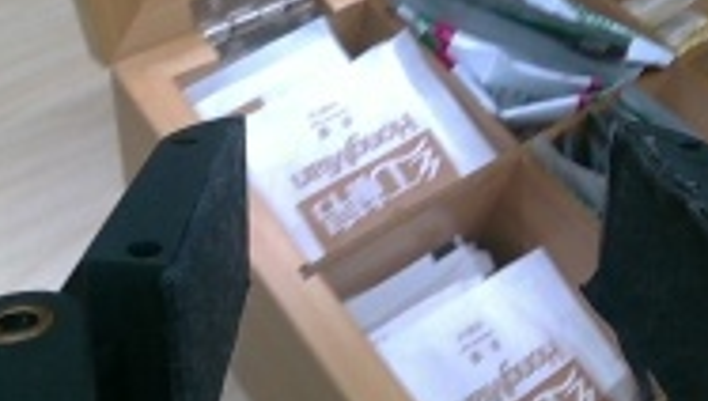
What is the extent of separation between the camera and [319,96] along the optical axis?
23.1 centimetres

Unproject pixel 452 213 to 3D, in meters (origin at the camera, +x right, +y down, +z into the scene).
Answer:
(0.026, 0.003, 0.222)

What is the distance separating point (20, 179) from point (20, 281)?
3.9 centimetres

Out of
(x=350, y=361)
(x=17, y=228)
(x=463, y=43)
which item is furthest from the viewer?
(x=17, y=228)

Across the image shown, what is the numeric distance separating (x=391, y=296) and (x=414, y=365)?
22mm

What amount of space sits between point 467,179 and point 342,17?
65 millimetres

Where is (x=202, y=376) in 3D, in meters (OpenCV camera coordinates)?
(-0.015, 0.018, 0.085)

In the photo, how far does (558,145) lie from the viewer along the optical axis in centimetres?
22.5

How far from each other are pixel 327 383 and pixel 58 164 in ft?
0.493

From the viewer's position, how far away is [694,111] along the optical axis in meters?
0.245

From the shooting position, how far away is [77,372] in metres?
0.064

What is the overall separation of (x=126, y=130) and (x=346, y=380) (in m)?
0.101

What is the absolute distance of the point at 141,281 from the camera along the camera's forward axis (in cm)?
7.3

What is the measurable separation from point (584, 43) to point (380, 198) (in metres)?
0.079

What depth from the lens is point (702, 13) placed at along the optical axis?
30.9cm

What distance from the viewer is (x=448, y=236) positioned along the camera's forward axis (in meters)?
0.229

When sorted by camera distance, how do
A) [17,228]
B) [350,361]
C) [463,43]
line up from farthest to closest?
[17,228], [463,43], [350,361]

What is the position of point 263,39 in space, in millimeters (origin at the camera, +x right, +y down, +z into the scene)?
(-26, -46, 235)

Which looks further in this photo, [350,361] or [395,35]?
[395,35]

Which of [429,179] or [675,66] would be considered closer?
[429,179]

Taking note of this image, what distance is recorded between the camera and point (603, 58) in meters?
0.239

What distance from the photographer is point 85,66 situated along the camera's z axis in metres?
0.313
